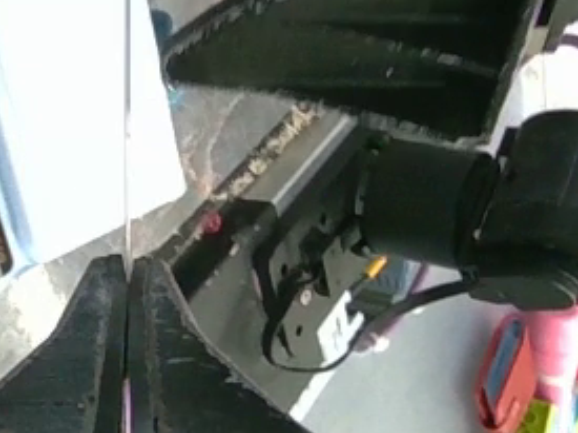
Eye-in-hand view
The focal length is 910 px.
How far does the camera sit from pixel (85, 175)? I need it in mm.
About 296 millimeters.
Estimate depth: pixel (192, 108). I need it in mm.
About 372 millimeters.
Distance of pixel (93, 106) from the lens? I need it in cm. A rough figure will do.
About 29 centimeters.
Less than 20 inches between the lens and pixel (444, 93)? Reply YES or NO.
YES.
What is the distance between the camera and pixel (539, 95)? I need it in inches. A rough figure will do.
About 29 inches.
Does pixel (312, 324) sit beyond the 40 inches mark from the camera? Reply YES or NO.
NO.
